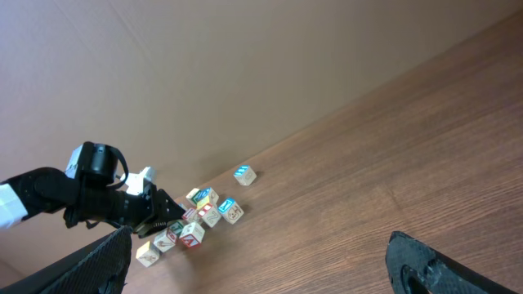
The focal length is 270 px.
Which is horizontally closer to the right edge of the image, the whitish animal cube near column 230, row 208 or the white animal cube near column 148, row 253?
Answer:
The whitish animal cube
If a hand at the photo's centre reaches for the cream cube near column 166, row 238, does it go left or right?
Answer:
Left
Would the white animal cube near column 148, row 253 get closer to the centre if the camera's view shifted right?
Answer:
No
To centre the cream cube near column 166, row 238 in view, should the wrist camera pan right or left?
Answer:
Left
